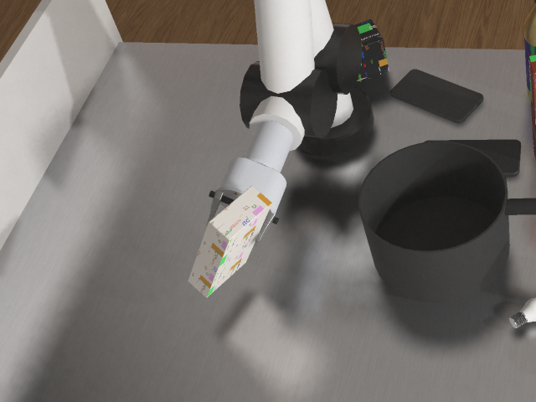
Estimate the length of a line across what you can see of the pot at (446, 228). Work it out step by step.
Actual size ≈ 22.6 cm
Endpoints: (376, 165), (498, 274)
Size in the image = √((498 − 376)² + (274 − 165)²) = 164 px
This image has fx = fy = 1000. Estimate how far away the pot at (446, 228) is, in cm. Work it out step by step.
Distance = focal length × actual size ÷ size in the image = 1000 × 22.6 ÷ 164 = 137.8 cm
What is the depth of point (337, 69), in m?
1.476
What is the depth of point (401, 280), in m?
1.363
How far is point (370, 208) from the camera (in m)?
1.426
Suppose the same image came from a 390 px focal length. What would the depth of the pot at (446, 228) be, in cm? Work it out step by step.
Distance = focal length × actual size ÷ size in the image = 390 × 22.6 ÷ 164 = 53.7 cm
